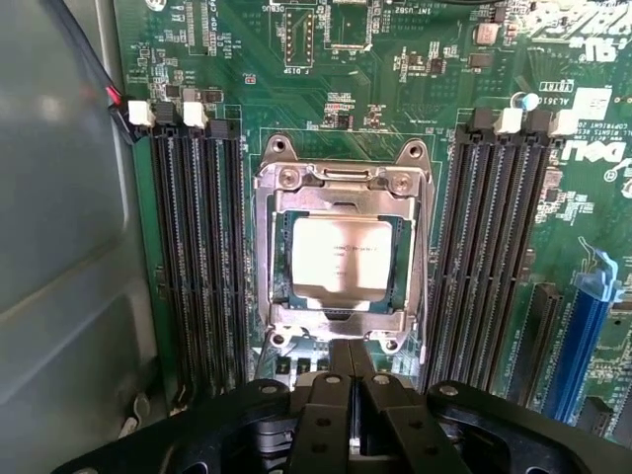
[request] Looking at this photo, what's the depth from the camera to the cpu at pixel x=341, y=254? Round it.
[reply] 0.17 metres
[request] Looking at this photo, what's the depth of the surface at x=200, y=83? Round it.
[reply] 0.16 metres
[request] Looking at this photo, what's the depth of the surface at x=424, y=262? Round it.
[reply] 0.18 metres
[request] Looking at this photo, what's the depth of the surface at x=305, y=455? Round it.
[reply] 0.07 metres
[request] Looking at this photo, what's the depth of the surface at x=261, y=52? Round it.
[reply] 0.15 metres
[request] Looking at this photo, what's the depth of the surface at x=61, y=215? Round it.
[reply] 0.13 metres
